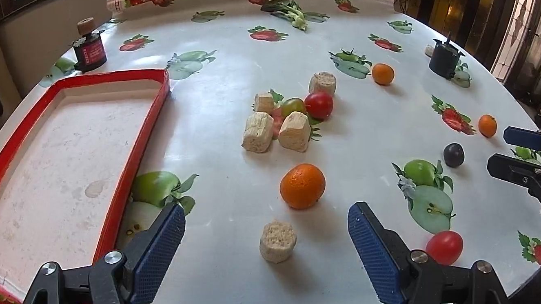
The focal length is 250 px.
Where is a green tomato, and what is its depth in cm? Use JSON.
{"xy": [420, 171], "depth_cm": 23.1}
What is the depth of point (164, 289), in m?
0.144
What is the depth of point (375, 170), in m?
0.232
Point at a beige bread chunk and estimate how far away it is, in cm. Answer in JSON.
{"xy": [279, 237], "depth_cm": 15.5}
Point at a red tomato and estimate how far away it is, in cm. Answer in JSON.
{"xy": [444, 247], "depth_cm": 14.3}
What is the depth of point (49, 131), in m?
0.245
